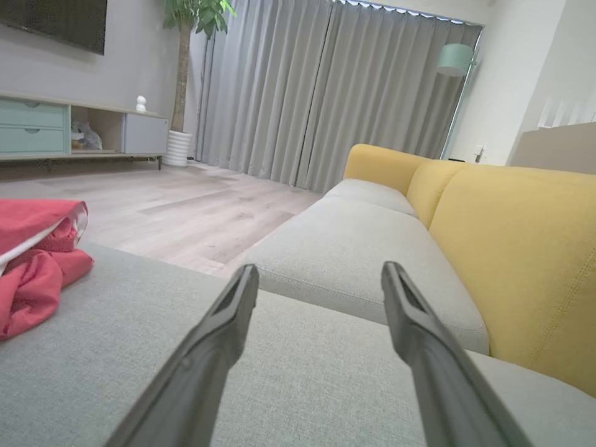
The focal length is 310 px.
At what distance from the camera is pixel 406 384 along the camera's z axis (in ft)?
1.032

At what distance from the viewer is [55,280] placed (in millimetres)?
330

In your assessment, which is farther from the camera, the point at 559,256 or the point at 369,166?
the point at 369,166

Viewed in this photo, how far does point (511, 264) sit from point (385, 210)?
818 millimetres

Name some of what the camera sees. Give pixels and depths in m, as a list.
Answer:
- yellow backrest [576, 248]: 0.477 m

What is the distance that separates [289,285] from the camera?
62.8 centimetres

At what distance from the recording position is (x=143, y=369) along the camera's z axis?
0.270 m

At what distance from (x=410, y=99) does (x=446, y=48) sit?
2.118ft

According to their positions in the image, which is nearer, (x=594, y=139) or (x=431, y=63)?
(x=594, y=139)

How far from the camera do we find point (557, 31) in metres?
1.421

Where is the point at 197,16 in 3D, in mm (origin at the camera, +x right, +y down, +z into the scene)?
(-942, -1940, 3036)

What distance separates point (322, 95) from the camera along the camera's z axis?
356.4 cm

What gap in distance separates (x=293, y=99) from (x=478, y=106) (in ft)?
6.543

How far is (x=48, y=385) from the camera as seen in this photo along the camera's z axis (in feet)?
0.782

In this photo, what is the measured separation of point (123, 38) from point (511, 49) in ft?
9.814

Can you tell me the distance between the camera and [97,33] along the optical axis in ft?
7.865

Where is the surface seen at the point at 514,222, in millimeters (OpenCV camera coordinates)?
(512, -3, 693)

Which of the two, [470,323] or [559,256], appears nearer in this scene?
[559,256]
